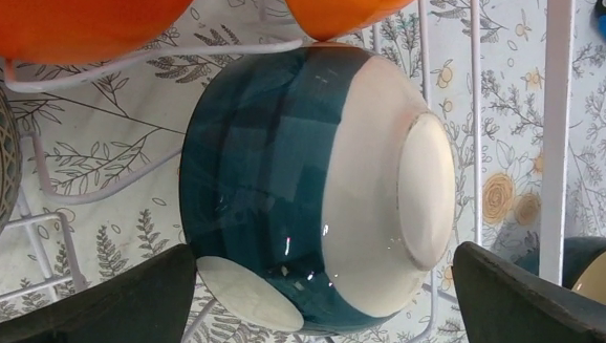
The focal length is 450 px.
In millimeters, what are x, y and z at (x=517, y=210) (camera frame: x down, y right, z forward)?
(31, 170, 348)

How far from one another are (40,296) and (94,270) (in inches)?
0.96

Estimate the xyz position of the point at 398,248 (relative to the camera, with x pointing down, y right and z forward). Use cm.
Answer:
(2.4, 3.0, 14.0)

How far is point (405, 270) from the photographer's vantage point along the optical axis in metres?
0.146

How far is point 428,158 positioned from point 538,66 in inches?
9.22

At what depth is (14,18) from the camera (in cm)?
11.2

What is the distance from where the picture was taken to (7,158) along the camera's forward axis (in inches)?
5.56

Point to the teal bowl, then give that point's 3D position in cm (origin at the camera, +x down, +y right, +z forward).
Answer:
[285, 170], at (0.0, -0.5, 12.8)

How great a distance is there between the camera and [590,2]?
34.3 centimetres

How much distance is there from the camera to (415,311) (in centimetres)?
31.6

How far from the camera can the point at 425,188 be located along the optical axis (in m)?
0.147

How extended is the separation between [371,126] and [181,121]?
0.376 feet

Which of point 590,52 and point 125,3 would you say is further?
point 590,52

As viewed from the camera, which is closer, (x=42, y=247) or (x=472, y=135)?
(x=42, y=247)

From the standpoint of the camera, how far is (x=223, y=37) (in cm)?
22.2

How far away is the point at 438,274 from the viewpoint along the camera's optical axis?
0.321 metres

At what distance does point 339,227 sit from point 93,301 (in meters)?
0.065
